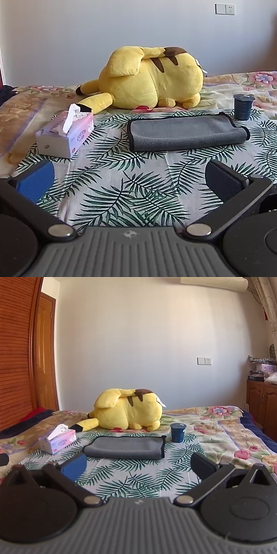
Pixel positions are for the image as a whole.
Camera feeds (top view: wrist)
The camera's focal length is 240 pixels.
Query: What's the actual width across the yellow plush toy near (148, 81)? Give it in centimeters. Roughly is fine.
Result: 21 cm
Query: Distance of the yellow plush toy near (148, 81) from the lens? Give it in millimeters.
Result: 789 mm
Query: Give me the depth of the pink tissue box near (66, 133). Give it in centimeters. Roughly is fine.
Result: 47 cm
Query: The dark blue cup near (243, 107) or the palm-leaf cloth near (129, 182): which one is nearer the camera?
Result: the palm-leaf cloth
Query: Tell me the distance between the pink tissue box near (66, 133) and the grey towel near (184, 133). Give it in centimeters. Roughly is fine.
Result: 27 cm
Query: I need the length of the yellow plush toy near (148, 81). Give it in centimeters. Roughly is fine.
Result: 37 cm
